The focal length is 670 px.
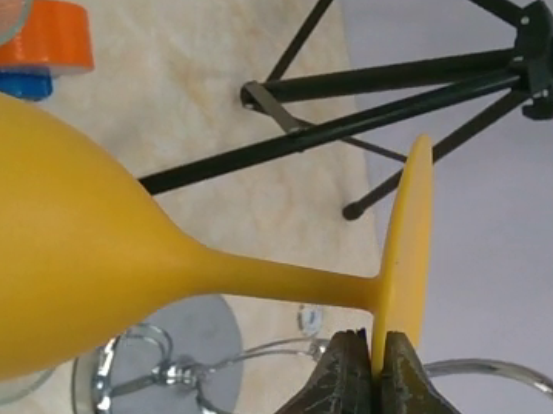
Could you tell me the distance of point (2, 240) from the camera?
0.490 ft

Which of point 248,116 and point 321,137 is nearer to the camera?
point 321,137

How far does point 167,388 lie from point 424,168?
14.60 inches

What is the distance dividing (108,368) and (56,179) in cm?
31.6

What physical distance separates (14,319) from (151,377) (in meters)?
0.336

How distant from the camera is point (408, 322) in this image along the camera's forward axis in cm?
15.4

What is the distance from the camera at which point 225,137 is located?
0.572 m

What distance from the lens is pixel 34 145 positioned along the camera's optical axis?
16.1 centimetres

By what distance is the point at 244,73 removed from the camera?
59.5 cm

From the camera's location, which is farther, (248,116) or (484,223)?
(484,223)

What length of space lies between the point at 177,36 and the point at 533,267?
1.384 feet

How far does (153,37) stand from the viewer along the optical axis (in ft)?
1.688

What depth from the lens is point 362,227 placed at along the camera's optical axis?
74.7 cm

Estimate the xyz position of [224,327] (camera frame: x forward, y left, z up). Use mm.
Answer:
(533, 39, -95)

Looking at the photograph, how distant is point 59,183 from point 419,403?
0.098 m

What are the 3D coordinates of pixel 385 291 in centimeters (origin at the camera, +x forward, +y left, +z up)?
(13.5, -2.3, -1.7)

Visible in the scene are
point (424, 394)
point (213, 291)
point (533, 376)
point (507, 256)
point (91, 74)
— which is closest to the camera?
point (424, 394)

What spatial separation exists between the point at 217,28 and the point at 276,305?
24.6cm

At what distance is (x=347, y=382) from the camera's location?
4.18 inches

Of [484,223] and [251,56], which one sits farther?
[484,223]

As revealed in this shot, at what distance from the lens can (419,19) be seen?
2.244 ft

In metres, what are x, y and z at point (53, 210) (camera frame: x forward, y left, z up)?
(0.153, 0.047, -0.001)

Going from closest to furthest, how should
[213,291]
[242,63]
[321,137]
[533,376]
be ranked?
1. [213,291]
2. [533,376]
3. [321,137]
4. [242,63]
